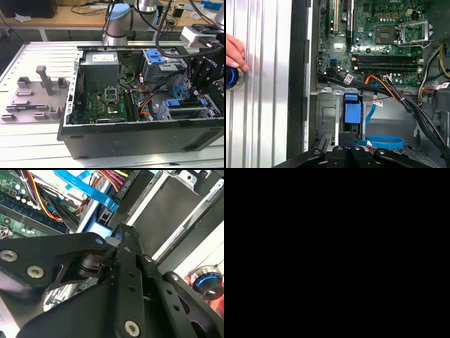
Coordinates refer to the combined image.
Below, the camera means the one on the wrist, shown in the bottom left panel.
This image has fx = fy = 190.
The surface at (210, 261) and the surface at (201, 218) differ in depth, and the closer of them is the surface at (201, 218).
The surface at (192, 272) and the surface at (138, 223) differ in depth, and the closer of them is the surface at (138, 223).
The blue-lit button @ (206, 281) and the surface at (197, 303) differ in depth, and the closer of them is the surface at (197, 303).
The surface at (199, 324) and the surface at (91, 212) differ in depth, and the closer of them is the surface at (199, 324).
